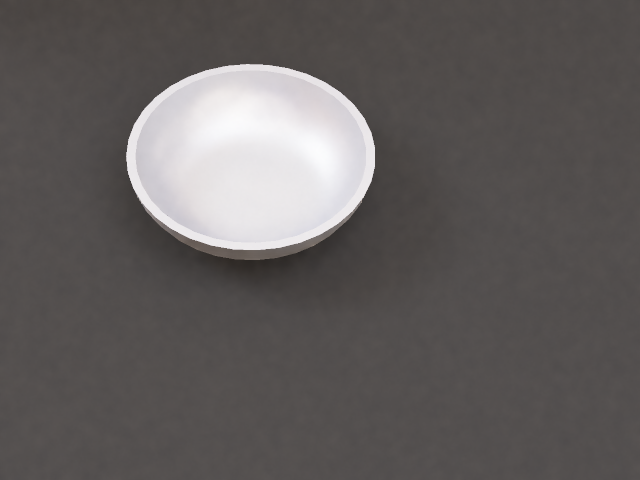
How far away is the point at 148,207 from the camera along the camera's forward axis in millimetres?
502

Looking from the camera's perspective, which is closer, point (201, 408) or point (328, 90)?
point (201, 408)

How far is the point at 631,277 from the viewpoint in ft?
1.706

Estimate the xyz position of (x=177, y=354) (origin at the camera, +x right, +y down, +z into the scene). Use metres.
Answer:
(-0.045, 0.036, 0.495)

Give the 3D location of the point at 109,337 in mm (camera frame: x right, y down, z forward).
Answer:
(-67, 31, 499)

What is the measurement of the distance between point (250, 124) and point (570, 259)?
12.1 cm

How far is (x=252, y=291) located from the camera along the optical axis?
20.15 inches

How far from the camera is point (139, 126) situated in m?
0.524

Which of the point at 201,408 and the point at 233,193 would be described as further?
the point at 233,193

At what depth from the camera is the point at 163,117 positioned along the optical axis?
0.534 meters

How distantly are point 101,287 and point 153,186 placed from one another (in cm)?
3.9

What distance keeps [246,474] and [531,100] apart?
18.7 centimetres

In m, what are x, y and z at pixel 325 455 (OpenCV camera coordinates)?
(0.002, 0.066, 0.474)

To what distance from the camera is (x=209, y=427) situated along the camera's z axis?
479 mm

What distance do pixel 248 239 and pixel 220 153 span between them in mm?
40

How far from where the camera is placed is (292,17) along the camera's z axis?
0.594 m

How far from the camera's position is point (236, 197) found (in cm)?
53.2

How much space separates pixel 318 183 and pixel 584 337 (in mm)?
105

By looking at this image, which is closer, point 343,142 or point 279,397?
point 279,397

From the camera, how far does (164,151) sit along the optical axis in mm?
534
